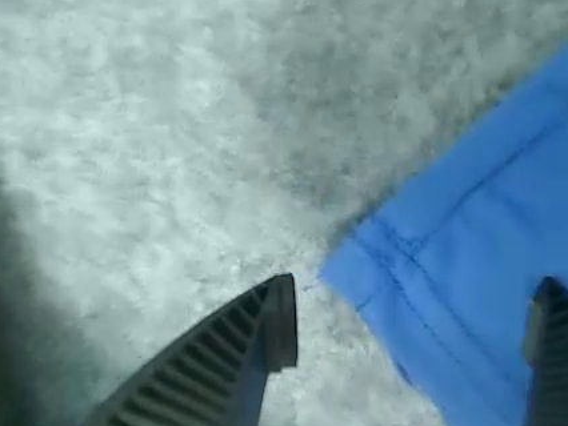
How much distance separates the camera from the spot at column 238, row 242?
0.149 m, roughly.

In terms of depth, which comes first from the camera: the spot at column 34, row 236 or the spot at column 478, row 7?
The spot at column 478, row 7 is in front.

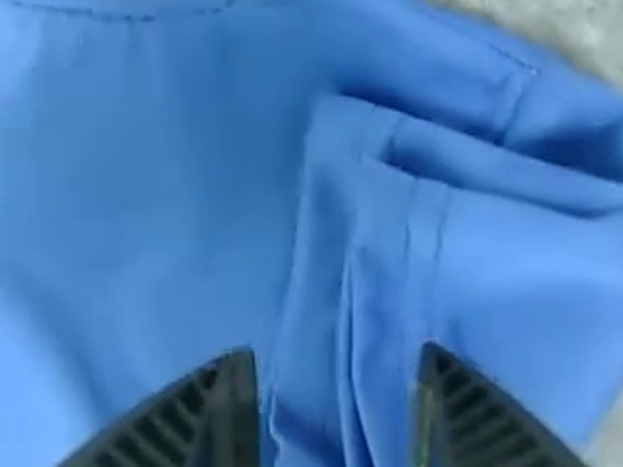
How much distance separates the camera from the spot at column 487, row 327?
0.150 m, roughly.

